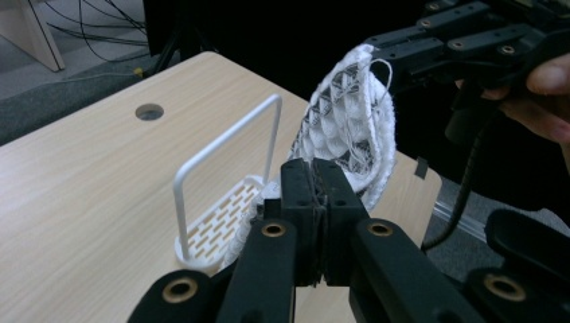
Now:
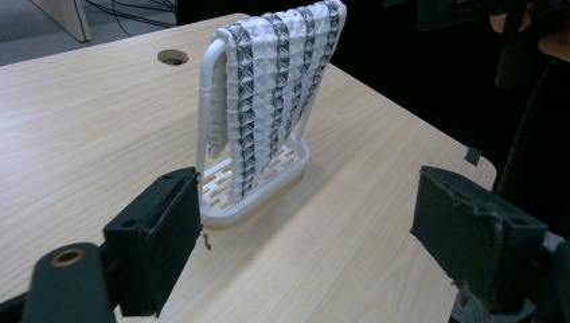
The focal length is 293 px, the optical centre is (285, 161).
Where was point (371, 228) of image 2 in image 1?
hidden
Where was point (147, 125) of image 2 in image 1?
[135, 186]
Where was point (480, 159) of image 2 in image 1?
[428, 172]
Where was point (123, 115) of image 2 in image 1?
[112, 179]
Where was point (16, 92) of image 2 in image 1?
[17, 172]
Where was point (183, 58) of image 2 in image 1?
[159, 110]
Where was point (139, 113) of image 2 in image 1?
[126, 176]
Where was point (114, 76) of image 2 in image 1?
[100, 140]
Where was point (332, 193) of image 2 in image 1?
hidden
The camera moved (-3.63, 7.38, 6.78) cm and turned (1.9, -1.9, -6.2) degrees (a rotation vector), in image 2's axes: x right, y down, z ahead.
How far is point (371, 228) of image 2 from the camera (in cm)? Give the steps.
Match in image 1: hidden, so can't triangulate
Depth by eye ≈ 34.4 cm
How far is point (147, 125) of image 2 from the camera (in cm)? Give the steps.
Match in image 1: (135, 186)
Lens distortion: small
Without the rotation = (135, 186) rotated by (-1.9, 1.9, 6.2) degrees = (144, 180)
Shift in y = 180 - 125 = 55 px
Pixels from centre = 180 - 161 = 19 px
Depth = (focal length · move down - pixels from centre · move ahead) / shift = (293 · 7.38 - 19 · 6.78) / 55 = (2162.34 - 128.82) / 55 = 2033.52 / 55 = 37.0 cm
